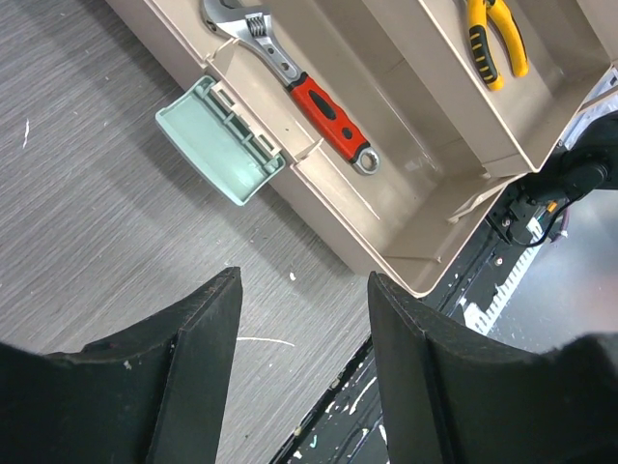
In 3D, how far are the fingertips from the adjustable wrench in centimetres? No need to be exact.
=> 33 cm in a straight line.
